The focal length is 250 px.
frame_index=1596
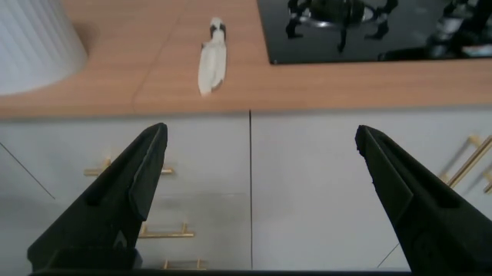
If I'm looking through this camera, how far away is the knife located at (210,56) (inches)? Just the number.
16.1

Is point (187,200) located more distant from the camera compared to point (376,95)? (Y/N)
Y.

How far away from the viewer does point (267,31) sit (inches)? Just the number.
19.0

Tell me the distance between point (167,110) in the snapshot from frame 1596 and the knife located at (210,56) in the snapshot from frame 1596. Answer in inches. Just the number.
4.9

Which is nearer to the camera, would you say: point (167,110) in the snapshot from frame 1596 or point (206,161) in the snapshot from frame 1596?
point (167,110) in the snapshot from frame 1596

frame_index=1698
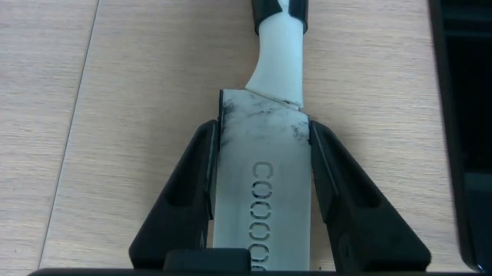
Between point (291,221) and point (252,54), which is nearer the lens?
point (291,221)

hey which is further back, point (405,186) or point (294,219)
point (405,186)

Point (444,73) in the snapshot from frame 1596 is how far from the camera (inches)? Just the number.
14.7

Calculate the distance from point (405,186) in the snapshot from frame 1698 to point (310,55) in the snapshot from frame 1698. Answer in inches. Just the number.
3.6

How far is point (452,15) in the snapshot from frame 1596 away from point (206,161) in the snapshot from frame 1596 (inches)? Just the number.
19.4

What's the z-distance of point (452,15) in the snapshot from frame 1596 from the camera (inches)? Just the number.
16.8

